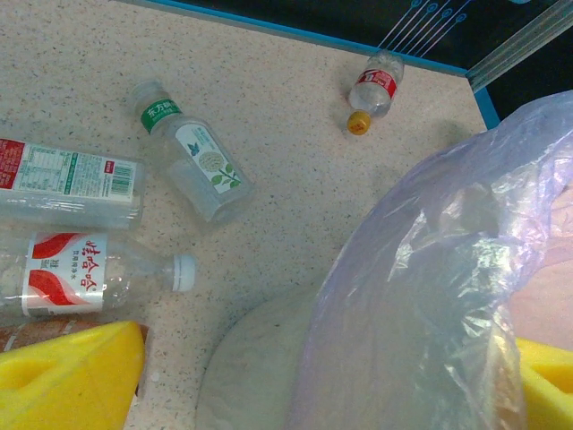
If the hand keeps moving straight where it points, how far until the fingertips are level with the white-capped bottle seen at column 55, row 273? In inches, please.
4.9in

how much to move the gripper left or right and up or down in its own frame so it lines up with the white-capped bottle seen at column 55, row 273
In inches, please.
6.5in left, 2.9in down

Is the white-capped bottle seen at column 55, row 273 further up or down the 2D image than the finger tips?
up

